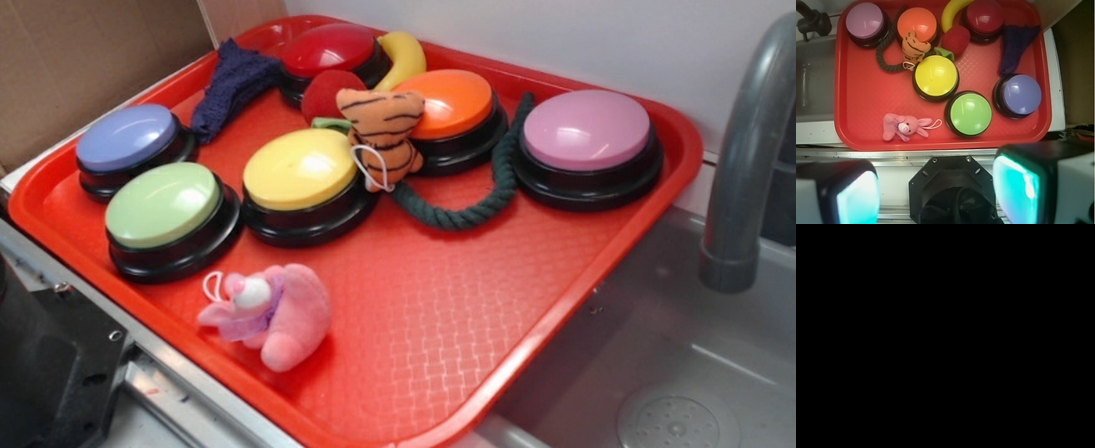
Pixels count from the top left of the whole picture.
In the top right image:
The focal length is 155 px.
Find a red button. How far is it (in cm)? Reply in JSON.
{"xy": [984, 17], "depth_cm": 26.9}
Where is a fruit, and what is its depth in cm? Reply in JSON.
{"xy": [956, 40], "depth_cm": 25.8}
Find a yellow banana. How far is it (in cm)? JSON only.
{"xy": [951, 14], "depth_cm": 28.0}
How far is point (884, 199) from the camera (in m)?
0.278
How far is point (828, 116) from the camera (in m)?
0.289
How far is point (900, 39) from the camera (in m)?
0.281
